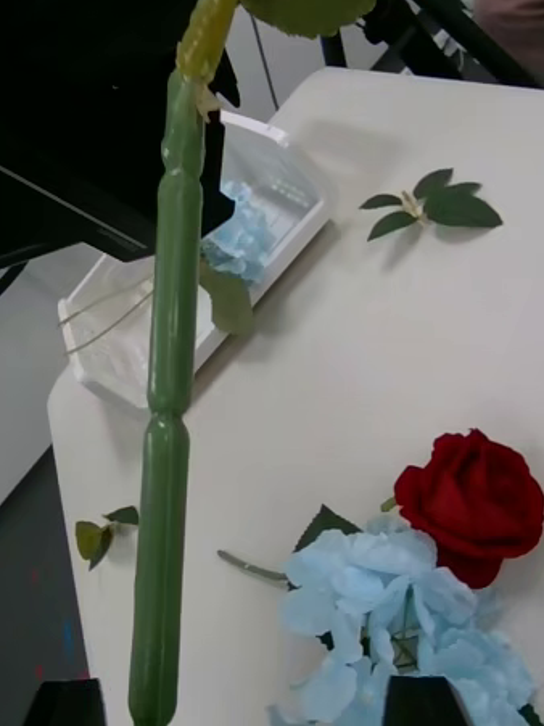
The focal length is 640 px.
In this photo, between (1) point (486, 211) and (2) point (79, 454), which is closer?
(1) point (486, 211)

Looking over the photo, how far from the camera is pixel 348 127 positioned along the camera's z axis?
856mm

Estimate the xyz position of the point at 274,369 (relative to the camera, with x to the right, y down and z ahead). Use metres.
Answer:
(0.002, 0.007, 0.682)

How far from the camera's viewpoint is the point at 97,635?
25.32 inches

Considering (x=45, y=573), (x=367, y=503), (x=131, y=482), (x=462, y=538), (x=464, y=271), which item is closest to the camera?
(x=462, y=538)

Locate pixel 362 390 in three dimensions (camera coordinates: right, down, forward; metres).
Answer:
(0.081, 0.025, 0.577)

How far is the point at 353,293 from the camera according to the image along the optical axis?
26.03 inches

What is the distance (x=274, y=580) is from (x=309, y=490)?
0.082 m

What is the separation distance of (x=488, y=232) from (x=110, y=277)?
55.2 centimetres

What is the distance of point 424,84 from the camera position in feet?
2.577

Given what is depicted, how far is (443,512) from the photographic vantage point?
0.389m

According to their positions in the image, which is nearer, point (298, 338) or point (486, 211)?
point (486, 211)

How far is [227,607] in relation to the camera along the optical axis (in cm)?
54.4

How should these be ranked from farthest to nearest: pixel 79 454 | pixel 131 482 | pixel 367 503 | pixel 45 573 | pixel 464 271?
pixel 45 573 > pixel 79 454 > pixel 131 482 > pixel 464 271 > pixel 367 503

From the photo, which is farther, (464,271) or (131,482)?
(131,482)

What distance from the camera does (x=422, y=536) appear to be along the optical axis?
0.390 meters

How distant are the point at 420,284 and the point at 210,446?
27.6 centimetres

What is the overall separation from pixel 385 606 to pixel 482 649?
6.1 centimetres

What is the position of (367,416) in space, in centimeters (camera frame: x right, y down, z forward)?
(8.2, 4.6, 55.5)

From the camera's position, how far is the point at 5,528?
262.5cm

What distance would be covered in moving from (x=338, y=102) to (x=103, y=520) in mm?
656

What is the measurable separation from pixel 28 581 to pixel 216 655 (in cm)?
202.4

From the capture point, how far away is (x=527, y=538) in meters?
0.385
